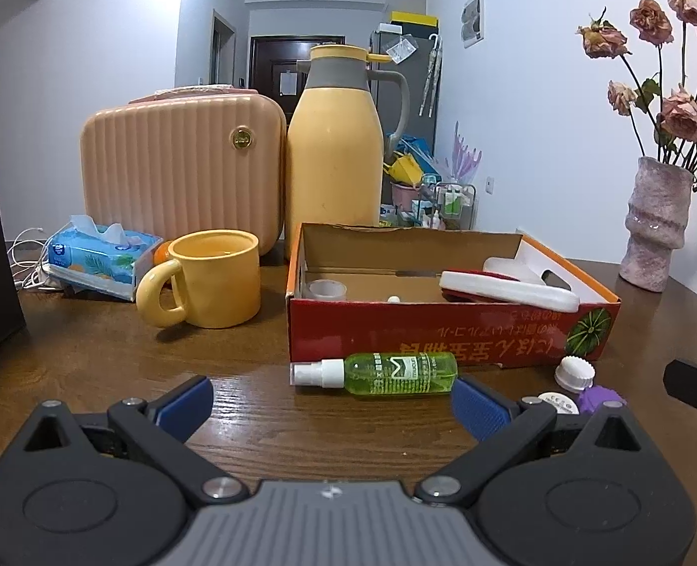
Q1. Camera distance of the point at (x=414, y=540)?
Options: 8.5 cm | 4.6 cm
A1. 4.6 cm

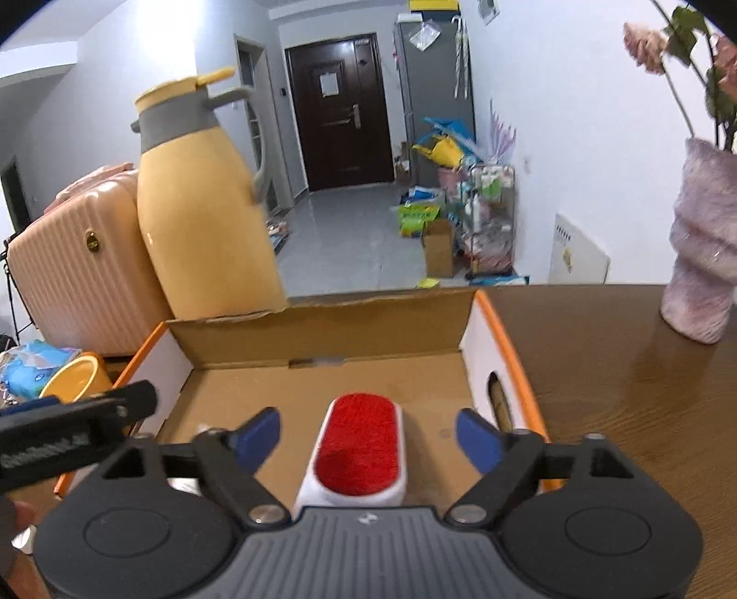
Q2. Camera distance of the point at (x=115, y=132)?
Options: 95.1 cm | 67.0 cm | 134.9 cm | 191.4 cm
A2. 191.4 cm

